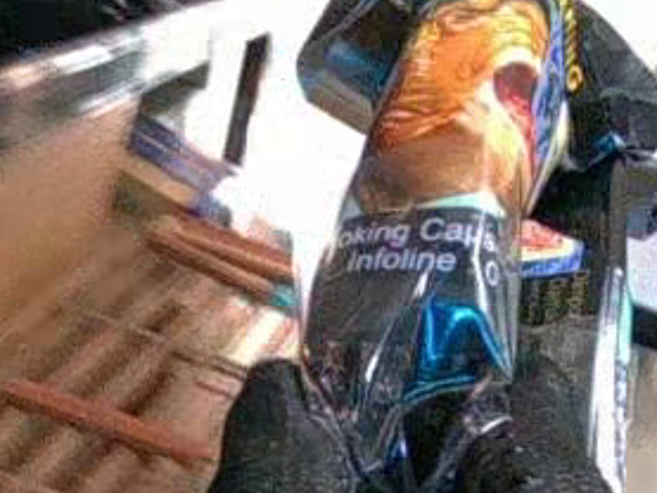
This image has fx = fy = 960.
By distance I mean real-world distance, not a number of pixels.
Operator: Report the point-to-point distance between the spot at pixel x=527, y=48 and the spot at pixel x=285, y=392.
Robot: I get 6.0 cm.
Operator: Who's farther from the camera here, the spot at pixel x=527, y=48 or the spot at pixel x=29, y=328?
Robot: The more distant is the spot at pixel x=29, y=328.
Operator: Tell me how far into the scene the spot at pixel x=285, y=392 sits, measured from the camera.
Robot: 8.3 cm from the camera.
Operator: Depth reading at the spot at pixel x=233, y=456?
Robot: About 7.5 cm from the camera.
Operator: How far away does the spot at pixel x=451, y=389 sit from the point where this was shot?
Robot: About 8.3 cm from the camera.
